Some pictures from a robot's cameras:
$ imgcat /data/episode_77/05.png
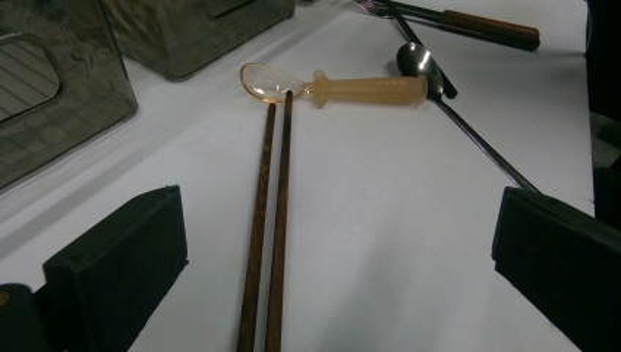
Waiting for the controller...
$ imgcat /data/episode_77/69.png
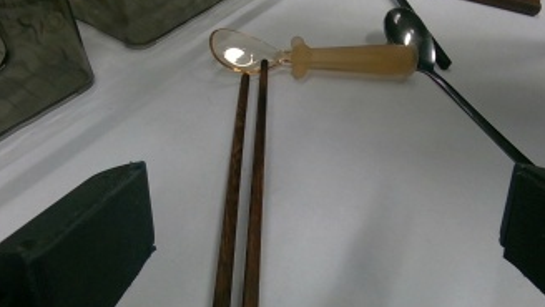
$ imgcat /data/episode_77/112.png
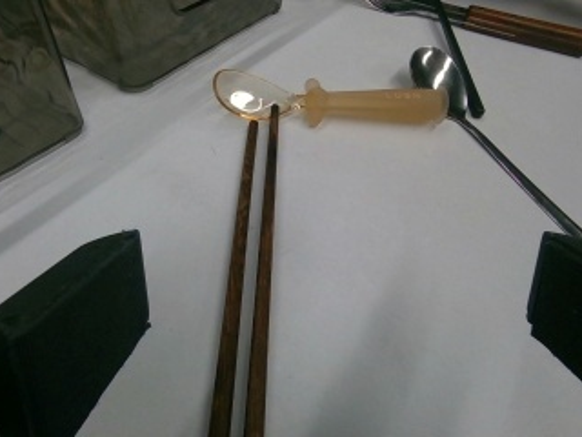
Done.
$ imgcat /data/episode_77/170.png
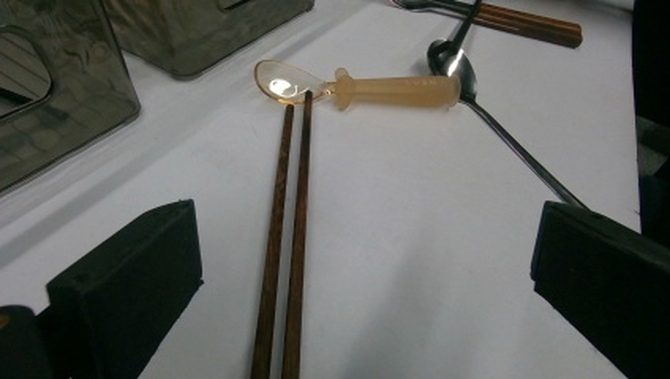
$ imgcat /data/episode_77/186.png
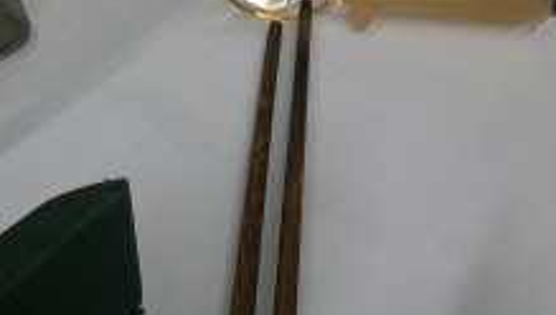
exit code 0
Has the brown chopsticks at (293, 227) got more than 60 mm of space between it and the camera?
yes
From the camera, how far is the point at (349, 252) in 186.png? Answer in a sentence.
It's about 151 mm away.
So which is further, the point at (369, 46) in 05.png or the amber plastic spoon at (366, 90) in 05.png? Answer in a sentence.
It's the point at (369, 46) in 05.png.
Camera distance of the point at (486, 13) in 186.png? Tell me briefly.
Looks like 208 mm.
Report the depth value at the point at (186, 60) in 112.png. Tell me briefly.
Somewhere near 235 mm.
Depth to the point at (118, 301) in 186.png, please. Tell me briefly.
Maybe 82 mm.
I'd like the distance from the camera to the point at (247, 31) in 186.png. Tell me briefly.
Estimated at 207 mm.
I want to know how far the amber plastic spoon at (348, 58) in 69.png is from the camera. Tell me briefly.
About 222 mm.
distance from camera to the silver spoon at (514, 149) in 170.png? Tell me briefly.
214 mm.
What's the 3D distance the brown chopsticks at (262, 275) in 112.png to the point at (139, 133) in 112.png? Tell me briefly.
~101 mm
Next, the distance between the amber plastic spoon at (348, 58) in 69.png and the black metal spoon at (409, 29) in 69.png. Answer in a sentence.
It's about 55 mm.
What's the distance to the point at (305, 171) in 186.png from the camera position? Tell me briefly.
168 mm, roughly.
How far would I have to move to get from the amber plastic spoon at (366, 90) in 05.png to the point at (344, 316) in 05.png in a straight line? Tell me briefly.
Best guess: 149 mm.
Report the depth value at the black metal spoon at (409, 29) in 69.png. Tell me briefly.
Maybe 238 mm.
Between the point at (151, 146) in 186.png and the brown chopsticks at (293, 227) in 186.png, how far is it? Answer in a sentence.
My estimate is 52 mm.
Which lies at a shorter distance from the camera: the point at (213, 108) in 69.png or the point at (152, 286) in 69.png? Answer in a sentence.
Pretty sure it's the point at (152, 286) in 69.png.
